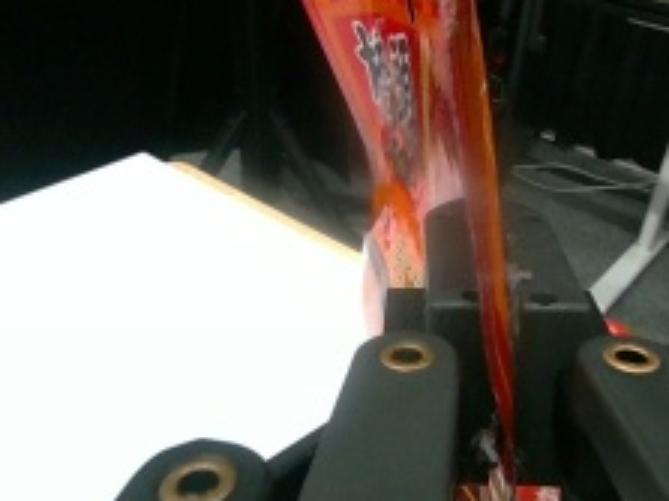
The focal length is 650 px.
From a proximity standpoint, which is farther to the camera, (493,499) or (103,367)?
(103,367)

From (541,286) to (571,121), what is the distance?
7.820 ft

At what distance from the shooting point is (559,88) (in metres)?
2.232

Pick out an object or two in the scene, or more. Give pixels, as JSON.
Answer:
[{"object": "bag", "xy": [418, 91]}]

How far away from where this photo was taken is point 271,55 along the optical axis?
1707 millimetres

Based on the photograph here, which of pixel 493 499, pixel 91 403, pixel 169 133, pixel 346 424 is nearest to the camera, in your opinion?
pixel 346 424

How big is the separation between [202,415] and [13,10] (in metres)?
1.101

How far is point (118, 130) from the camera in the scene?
159.7cm

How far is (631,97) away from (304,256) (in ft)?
5.978

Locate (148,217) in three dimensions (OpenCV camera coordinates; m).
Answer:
(-0.190, -0.035, 0.707)

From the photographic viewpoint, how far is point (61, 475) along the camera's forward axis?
45.4 centimetres

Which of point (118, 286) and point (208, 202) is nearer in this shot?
point (118, 286)

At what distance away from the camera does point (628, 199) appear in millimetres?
2038

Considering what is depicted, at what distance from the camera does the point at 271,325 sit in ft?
1.883

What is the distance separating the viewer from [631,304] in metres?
1.608

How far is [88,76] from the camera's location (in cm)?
147.6

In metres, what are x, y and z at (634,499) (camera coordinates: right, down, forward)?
(0.027, 0.023, 0.057)
